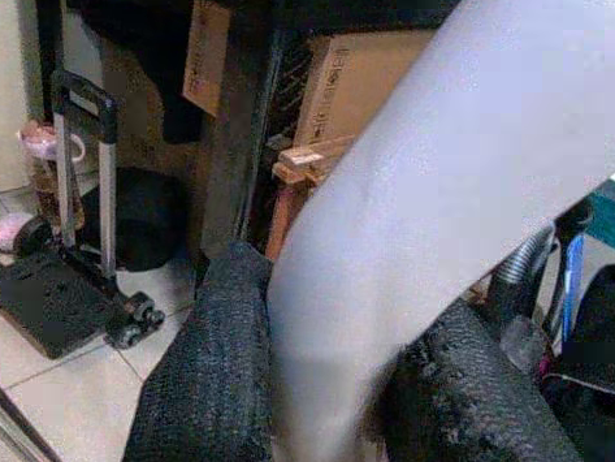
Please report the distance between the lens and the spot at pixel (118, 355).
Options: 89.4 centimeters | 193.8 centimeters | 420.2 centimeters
89.4 centimeters
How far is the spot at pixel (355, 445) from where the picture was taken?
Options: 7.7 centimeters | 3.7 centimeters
7.7 centimeters
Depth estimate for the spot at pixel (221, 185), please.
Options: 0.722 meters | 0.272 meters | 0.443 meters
0.722 meters
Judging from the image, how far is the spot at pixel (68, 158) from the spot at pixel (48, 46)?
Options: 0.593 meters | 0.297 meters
0.297 meters
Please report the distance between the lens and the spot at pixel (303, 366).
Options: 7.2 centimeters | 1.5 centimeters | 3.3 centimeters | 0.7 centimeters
7.2 centimeters
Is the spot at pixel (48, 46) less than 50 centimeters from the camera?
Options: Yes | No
No
